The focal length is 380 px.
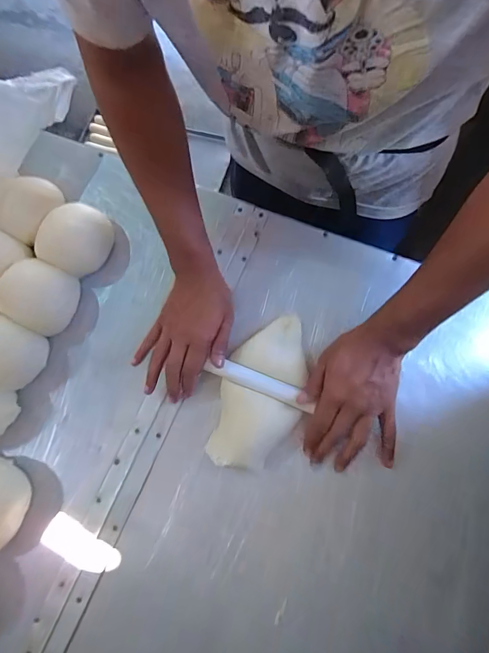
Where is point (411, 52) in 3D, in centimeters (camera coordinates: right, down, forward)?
(12.1, -19.9, 26.0)

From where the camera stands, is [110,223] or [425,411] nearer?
[425,411]

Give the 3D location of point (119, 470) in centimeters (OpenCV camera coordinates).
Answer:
(-15.7, 17.7, 50.1)

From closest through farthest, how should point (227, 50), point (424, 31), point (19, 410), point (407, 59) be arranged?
point (424, 31) < point (407, 59) < point (227, 50) < point (19, 410)

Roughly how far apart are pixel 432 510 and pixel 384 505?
5.0 centimetres

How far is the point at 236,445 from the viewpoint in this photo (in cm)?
46.5

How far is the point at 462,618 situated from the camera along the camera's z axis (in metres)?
0.427

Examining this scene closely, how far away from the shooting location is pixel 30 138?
1.878 feet

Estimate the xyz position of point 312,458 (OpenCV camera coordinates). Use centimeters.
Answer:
(8.0, 15.3, 47.4)

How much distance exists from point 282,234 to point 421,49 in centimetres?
30.1

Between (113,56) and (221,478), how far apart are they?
18.78 inches

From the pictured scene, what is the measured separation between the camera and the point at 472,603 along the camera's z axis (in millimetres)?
428

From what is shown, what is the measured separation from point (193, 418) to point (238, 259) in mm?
223

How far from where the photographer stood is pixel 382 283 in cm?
50.6

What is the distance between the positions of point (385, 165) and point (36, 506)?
2.013 ft

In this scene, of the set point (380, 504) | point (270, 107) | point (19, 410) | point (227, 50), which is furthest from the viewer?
point (19, 410)

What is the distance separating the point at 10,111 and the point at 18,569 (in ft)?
2.140

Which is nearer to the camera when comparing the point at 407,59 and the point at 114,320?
the point at 407,59

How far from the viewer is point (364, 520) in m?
0.462

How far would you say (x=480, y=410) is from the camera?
46.5 cm

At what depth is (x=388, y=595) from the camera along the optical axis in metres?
0.446

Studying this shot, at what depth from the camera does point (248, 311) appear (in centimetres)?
52.1
